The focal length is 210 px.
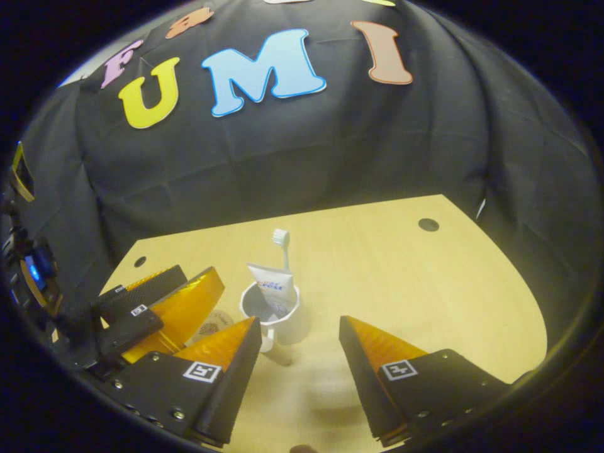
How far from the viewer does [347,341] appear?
0.118 metres

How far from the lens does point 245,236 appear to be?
1.707 ft

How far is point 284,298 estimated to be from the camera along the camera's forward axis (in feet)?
0.631

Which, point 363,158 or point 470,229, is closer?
point 470,229

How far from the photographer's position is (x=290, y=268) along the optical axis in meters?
0.395

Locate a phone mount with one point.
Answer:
(21,173)

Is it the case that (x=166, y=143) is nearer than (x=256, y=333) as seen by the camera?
No

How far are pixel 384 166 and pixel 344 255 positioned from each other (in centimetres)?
35.0

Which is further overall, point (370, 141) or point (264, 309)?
point (370, 141)

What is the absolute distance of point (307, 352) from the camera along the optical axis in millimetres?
237

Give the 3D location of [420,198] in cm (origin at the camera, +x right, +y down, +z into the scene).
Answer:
(37.0, -10.2, 54.6)

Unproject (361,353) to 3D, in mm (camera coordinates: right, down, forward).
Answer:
(33, 79, 86)

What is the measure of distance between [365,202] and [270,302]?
1.682 feet

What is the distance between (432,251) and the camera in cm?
35.5

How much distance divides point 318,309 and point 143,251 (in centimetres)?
61.0

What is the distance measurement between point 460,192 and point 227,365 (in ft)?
2.727

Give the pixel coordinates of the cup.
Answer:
(276, 318)

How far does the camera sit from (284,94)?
438 millimetres

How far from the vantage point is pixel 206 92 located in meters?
0.423
